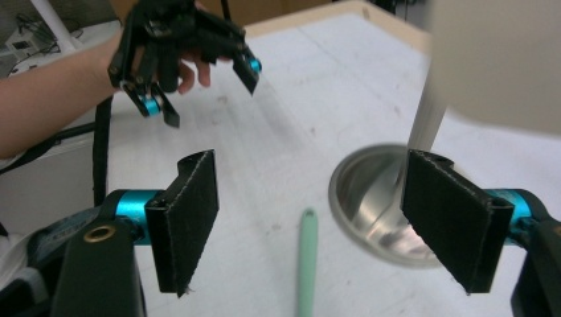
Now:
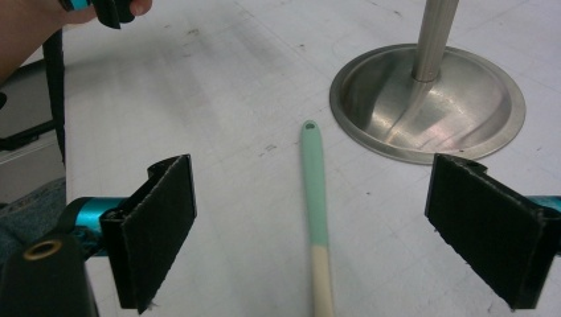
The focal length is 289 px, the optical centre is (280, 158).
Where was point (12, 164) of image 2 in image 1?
[34, 164]
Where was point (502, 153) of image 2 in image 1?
hidden
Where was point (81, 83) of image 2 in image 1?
[124, 135]
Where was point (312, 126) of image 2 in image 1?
[312, 212]
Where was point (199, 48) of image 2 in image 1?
[226, 116]
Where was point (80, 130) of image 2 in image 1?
[121, 182]
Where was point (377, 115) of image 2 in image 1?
[365, 208]
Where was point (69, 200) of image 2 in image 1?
hidden
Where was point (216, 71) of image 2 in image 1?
[238, 144]
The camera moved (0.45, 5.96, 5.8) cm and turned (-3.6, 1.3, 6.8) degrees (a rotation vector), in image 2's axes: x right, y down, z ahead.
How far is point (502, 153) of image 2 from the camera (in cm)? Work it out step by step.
Match in image 1: hidden, so can't triangulate
Estimated depth ~ 19.5 cm
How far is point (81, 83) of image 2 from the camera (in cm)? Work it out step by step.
Match in image 1: (124, 135)
Lens distortion: small
Corrected for the turn = (124, 135) rotated by (3.6, -1.3, -6.8) degrees = (112, 136)
Parallax in y = 136 - 83 = 53 px
Pixels from centre = 136 - 158 = -22 px
Depth = (focal length * move down - pixels from centre * move ahead) / parallax = (289 * 5.96 - (-22) * 5.8) / 53 = (1722.44 - (-127.6)) / 53 = 1850.04 / 53 = 34.9 cm
